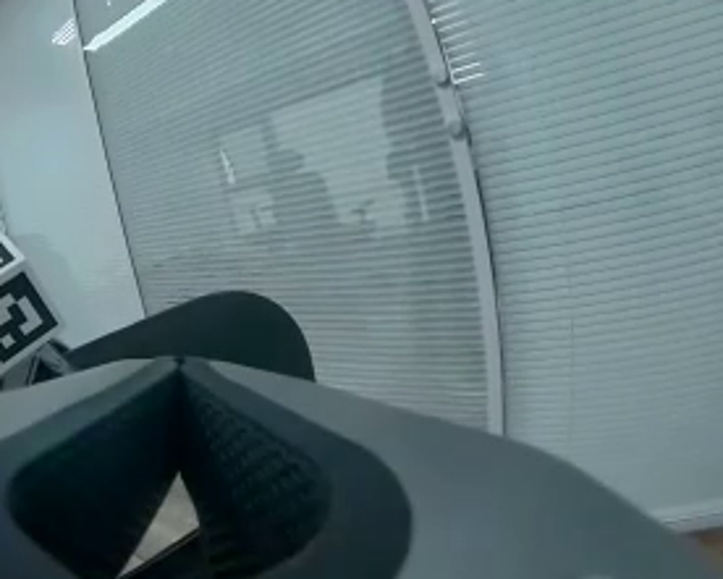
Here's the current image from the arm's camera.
Can you tell if the surface at (286, 307) is closer to the camera than the surface at (454, 299)?
[A] No
[B] Yes
A
Can you tell how far the surface at (95, 145) is from the camera?
[A] 0.706 m
[B] 1.193 m
B
Which is nearest the camera out of the surface at (349, 323) and the surface at (297, 45)?
[A] the surface at (297, 45)
[B] the surface at (349, 323)
A
The surface at (116, 35) — depth?
[A] 2.204 m
[B] 1.462 m
[C] 0.969 m
C
the depth at the surface at (493, 106)?
[A] 0.808 m
[B] 1.646 m
[C] 0.397 m
A
